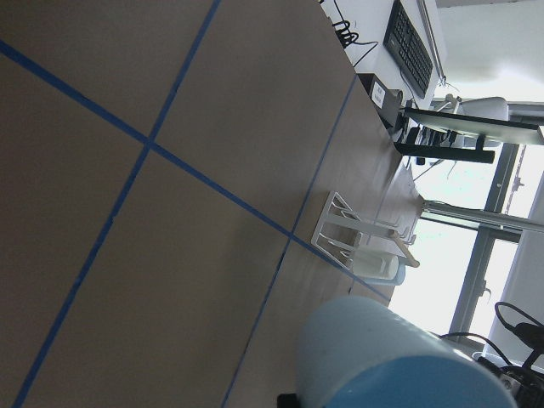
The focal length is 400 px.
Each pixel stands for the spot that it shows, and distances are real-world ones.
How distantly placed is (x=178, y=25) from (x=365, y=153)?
63.1 cm

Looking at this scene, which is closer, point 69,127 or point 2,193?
point 2,193

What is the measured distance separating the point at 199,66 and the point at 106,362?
40.6 cm

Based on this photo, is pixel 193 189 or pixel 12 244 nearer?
pixel 12 244

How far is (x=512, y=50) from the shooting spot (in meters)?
2.266

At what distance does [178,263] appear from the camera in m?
0.572

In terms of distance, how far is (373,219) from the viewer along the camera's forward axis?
3.714 feet

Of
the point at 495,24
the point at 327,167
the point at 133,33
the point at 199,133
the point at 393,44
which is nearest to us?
the point at 133,33

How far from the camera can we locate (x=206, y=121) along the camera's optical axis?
56.2 centimetres

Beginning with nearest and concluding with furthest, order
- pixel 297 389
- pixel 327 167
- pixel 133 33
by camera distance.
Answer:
1. pixel 297 389
2. pixel 133 33
3. pixel 327 167

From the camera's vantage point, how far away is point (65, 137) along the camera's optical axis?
412mm

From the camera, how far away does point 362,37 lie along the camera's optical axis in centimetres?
107.9

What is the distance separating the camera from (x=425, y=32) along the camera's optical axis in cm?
145.4

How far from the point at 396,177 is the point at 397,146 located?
176 millimetres

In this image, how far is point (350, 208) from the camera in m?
0.994

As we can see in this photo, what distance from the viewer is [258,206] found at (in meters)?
0.697

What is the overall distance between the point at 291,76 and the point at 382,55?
624 millimetres

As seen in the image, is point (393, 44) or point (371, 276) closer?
point (371, 276)

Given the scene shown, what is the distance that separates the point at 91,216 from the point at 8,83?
6.20 inches

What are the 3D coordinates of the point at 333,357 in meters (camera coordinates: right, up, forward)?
(0.023, -0.057, 0.149)

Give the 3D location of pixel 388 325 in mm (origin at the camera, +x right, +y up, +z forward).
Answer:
(47, -48, 160)

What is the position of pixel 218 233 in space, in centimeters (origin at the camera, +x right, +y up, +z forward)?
(-8.6, -4.3, 62.6)

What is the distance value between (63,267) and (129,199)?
10.7 centimetres
